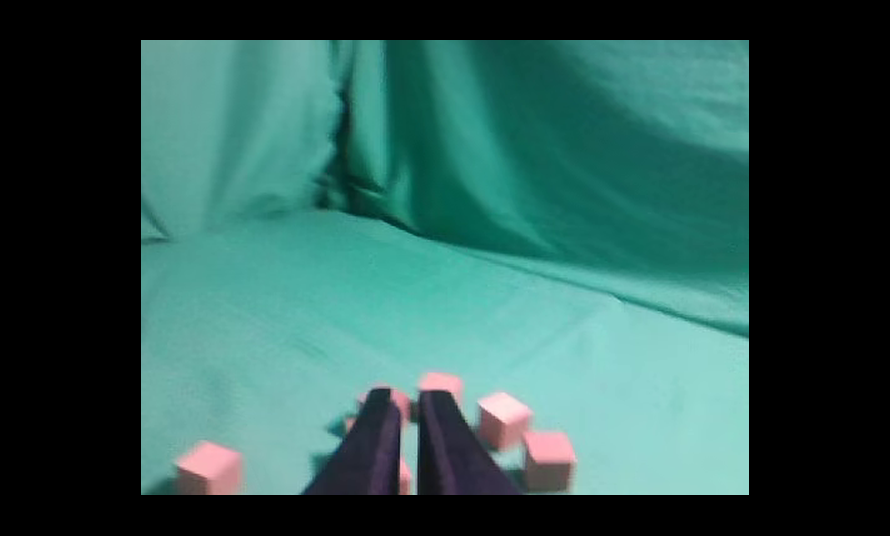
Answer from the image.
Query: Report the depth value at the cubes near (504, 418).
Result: 48 cm.
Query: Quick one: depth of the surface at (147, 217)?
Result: 88 cm.
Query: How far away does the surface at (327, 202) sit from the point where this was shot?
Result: 111 cm.
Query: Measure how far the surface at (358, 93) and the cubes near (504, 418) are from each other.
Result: 69 cm.
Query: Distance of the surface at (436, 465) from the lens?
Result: 9 cm.
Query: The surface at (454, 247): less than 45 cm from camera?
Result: No.
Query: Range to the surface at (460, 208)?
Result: 95 cm.
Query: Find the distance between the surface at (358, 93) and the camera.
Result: 100 cm.
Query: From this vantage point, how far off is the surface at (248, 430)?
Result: 48 cm.
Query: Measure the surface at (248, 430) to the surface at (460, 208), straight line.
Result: 55 cm.
